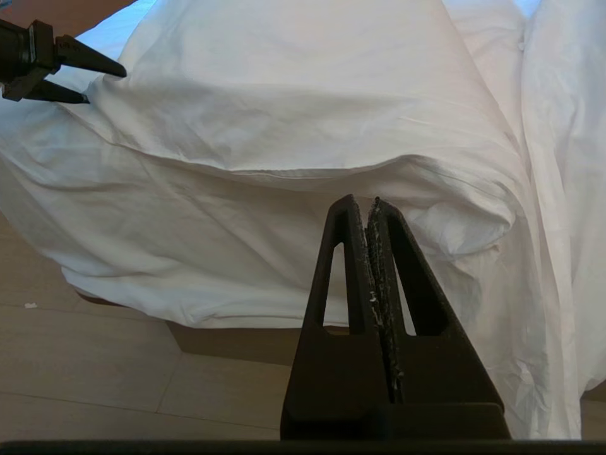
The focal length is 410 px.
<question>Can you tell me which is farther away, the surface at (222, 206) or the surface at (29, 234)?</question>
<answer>Between the surface at (222, 206) and the surface at (29, 234), the one lying at greater depth is the surface at (29, 234).</answer>
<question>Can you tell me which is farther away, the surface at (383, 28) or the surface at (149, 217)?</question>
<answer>Between the surface at (383, 28) and the surface at (149, 217), the one lying at greater depth is the surface at (149, 217).</answer>
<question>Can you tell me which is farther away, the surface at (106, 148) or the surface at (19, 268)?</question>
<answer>Between the surface at (106, 148) and the surface at (19, 268), the one lying at greater depth is the surface at (19, 268).</answer>
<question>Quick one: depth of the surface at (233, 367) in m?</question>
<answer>Seen from the camera, the surface at (233, 367) lies at a depth of 0.867 meters.</answer>
